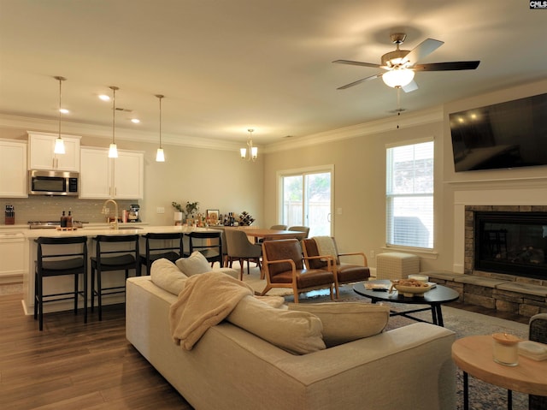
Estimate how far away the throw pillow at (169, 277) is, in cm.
280.9
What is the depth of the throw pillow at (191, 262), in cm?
302.9
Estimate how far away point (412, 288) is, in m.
3.342
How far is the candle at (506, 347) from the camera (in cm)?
165.2
